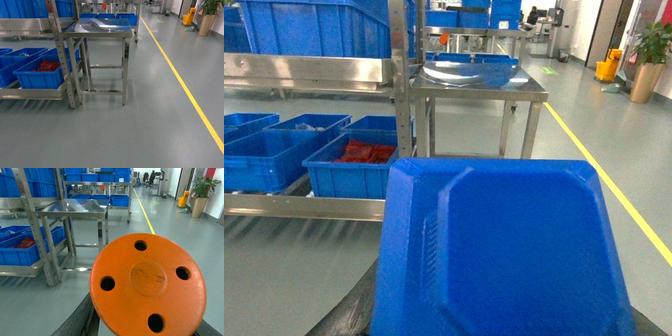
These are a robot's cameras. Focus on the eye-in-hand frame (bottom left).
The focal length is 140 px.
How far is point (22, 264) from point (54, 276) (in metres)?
0.372

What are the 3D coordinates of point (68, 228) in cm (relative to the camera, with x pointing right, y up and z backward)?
(-58.8, 33.8, -178.4)

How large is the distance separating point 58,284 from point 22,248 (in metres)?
0.513

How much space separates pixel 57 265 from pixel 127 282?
148.5cm

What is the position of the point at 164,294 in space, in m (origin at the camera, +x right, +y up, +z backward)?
(0.028, -0.022, -0.077)

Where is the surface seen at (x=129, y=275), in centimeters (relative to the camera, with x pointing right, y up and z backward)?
(0.8, -1.2, -8.2)

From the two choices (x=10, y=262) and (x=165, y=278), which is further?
(x=10, y=262)

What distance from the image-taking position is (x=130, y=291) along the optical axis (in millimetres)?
78

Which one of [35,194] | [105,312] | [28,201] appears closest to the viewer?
[105,312]

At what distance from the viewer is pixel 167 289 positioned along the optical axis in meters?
0.078

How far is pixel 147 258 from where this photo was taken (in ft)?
0.279

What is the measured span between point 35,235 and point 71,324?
128.2 cm

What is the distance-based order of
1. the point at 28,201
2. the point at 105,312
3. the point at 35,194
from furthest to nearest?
the point at 35,194, the point at 28,201, the point at 105,312

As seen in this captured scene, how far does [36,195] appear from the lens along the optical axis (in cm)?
132.9

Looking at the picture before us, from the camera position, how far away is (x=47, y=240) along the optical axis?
1.254 meters

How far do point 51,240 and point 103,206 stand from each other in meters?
0.578

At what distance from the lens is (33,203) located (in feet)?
3.508

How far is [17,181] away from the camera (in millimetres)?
952

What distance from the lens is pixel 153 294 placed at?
0.077 m

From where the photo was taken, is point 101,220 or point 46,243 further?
point 46,243

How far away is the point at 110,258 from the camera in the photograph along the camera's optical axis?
8.5 centimetres

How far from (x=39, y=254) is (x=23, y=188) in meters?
0.542
